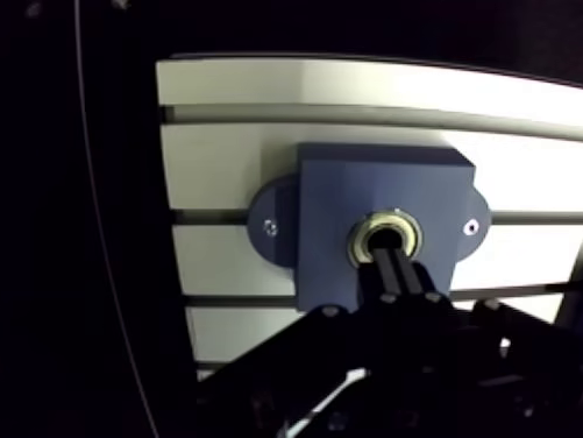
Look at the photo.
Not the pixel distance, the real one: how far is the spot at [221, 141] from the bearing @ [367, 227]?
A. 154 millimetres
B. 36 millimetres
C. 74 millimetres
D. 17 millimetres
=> C
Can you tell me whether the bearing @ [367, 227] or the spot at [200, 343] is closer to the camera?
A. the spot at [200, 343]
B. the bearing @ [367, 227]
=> B
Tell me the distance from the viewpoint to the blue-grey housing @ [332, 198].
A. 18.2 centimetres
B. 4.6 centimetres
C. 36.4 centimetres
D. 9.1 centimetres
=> A
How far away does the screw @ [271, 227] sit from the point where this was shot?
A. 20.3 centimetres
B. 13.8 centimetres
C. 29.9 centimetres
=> A
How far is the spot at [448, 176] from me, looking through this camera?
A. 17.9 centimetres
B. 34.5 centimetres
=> A
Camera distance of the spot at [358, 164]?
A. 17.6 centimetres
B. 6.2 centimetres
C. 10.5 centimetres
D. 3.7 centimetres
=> A
